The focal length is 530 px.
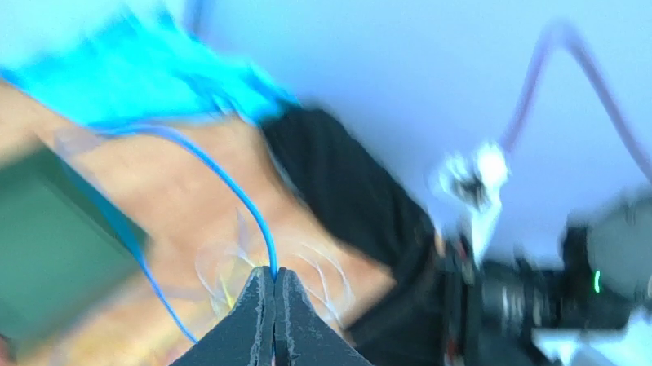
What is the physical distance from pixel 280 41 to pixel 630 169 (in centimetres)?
57.8

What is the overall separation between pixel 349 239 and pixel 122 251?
0.31m

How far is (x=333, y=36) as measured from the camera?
34.89 inches

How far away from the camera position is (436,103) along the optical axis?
32.40 inches

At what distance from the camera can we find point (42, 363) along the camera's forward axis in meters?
0.49

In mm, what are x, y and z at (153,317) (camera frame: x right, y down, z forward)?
(-192, 150, 567)

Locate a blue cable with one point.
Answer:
[229, 180]

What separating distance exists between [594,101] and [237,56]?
62.4 centimetres

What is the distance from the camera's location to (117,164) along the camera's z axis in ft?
2.34

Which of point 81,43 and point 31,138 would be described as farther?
point 81,43

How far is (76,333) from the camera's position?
0.52 meters

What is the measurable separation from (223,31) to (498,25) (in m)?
0.52

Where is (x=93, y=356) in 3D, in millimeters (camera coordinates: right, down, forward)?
(-238, 177, 511)

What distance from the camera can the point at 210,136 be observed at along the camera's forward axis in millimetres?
822

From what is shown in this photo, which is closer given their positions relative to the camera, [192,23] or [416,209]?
[416,209]

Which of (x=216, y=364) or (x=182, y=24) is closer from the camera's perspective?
(x=216, y=364)

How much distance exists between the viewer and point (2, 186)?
58.7 cm

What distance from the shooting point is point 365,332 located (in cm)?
42.8
